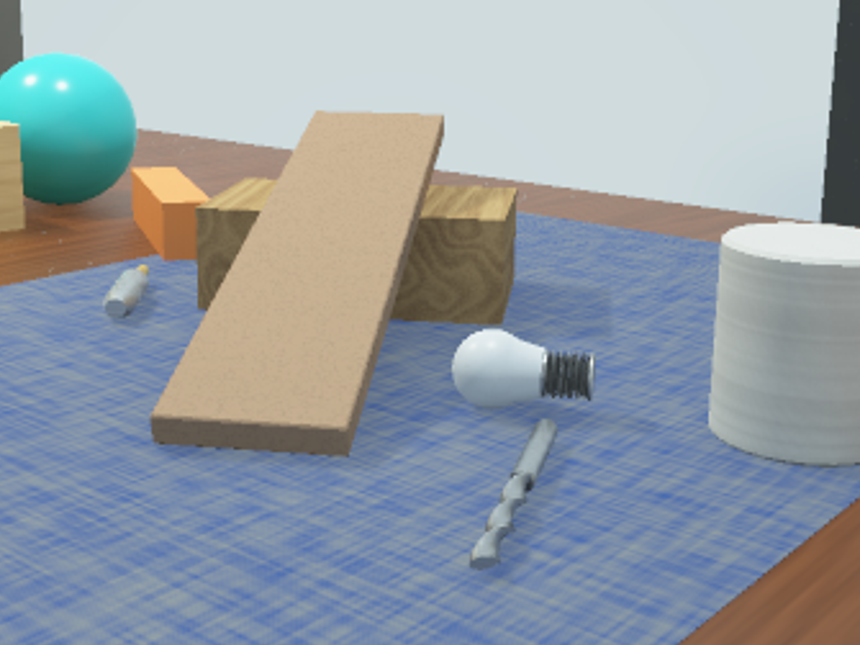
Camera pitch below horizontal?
16°

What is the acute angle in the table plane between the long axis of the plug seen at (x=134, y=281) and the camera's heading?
3°

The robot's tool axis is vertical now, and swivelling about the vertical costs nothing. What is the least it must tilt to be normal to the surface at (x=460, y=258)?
90°

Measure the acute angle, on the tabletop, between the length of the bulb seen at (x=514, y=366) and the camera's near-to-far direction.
79°

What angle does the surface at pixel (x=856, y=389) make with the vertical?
0°

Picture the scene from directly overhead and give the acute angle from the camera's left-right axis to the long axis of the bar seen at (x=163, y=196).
70°

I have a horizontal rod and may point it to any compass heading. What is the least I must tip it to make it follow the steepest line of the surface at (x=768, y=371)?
90°

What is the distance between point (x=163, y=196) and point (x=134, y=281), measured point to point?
8 centimetres

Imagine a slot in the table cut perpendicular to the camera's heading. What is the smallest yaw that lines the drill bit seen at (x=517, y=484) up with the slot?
76°

